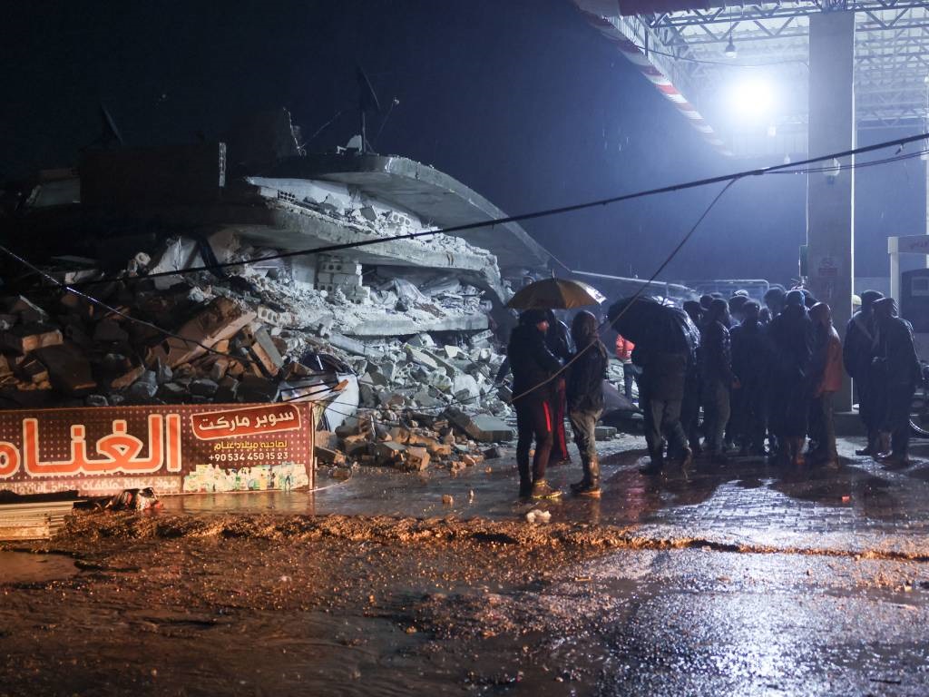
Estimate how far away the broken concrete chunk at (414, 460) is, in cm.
978.1
